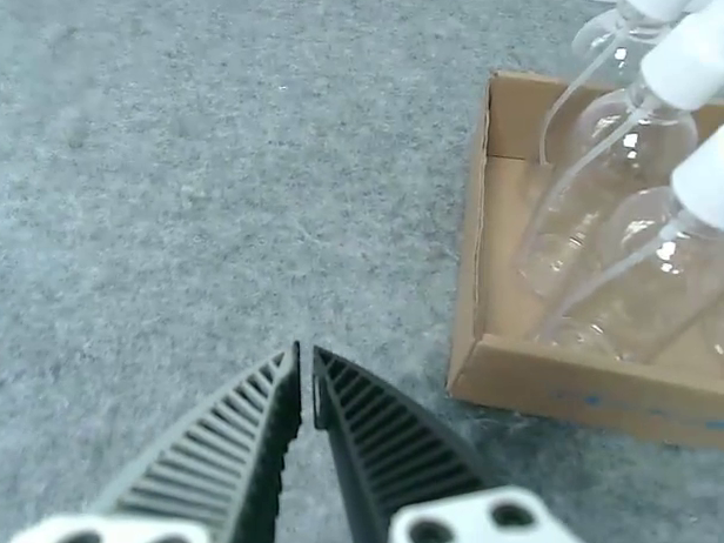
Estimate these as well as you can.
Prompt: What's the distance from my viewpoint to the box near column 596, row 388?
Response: It's roughly 17.4 cm from the lens.

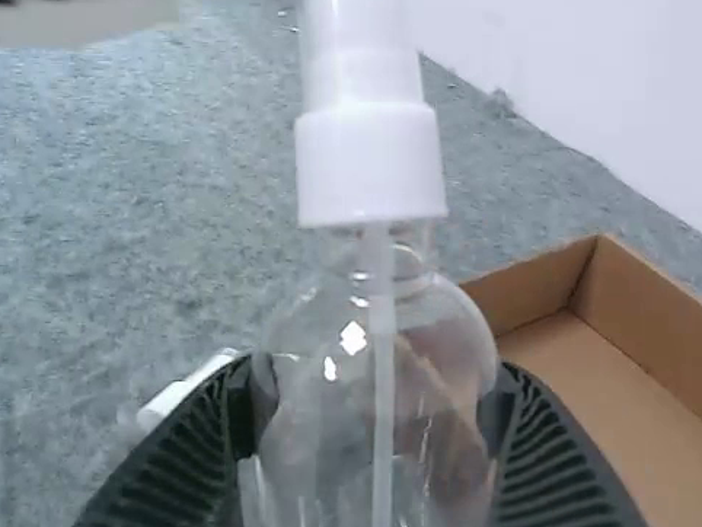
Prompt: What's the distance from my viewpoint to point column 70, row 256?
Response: It's roughly 32.5 cm from the lens.

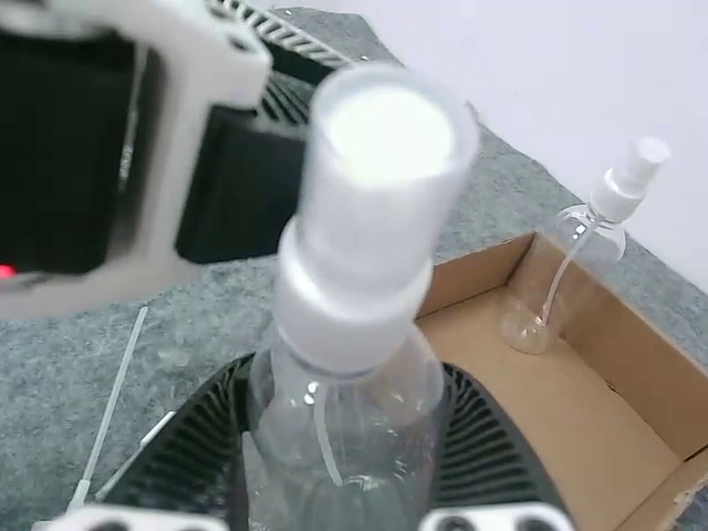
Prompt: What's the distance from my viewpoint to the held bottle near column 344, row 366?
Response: It's roughly 8.9 cm from the lens.

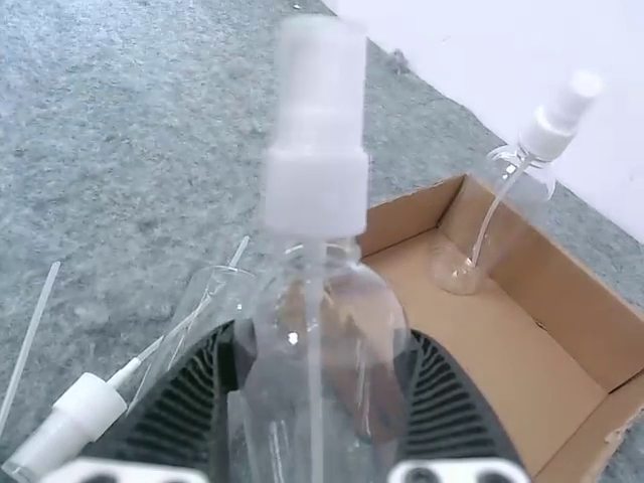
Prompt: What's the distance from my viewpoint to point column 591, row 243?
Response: It's roughly 37.4 cm from the lens.

